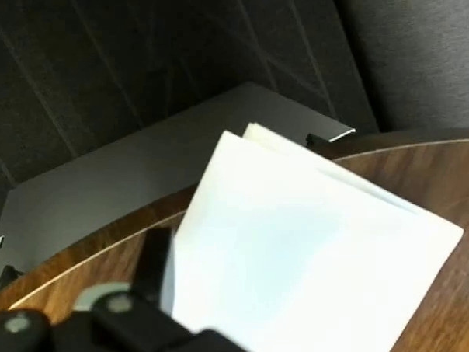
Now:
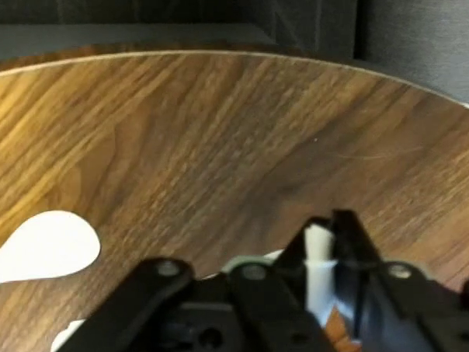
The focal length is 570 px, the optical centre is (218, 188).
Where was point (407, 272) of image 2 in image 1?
on the gripper
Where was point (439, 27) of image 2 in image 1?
[429, 11]
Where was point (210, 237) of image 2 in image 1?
out of view
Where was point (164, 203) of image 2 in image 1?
out of view
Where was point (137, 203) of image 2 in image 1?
out of view
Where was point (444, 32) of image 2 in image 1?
[436, 13]
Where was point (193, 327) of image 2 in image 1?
on the gripper
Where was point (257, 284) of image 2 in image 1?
on the gripper
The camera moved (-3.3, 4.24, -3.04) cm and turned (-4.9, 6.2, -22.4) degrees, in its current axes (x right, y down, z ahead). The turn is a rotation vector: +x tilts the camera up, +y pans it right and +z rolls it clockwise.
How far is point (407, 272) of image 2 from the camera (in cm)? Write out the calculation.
Same point in image 1: it moves with the camera, so can't triangulate
Depth ≈ 12.8 cm
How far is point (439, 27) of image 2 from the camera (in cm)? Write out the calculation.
Same point in image 1: (429, 11)
Lens distortion: small
Without the rotation = (429, 11) rotated by (4.9, -6.2, 22.4) degrees = (426, 47)
Disparity in y = 47 - 27 = 20 px
Pixels from centre = 47 - 188 = -141 px
Depth = (focal length · move down - pixels from centre · move ahead) / disparity = (570 · 4.24 - (-141) · (-3.04)) / 20 = (2416.8 - 428.64) / 20 = 1988.16 / 20 = 99.4 cm
